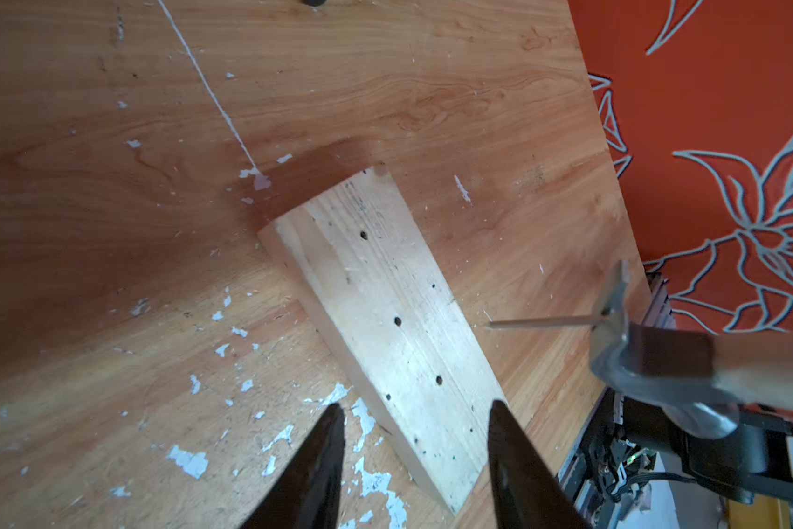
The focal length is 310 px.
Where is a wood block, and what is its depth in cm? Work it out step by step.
Position in the image: (347, 244)
Endpoints: (318, 196), (480, 471)
Size in pixels = √((480 − 318)² + (471 − 196)²) = 319 px
True size ≈ 19.6 cm
Distance from the camera = focal length × true size ÷ size in pixels = 310 × 19.6 ÷ 319 = 19.0 cm
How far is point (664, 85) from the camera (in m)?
0.52
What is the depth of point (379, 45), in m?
0.26
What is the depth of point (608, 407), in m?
0.40
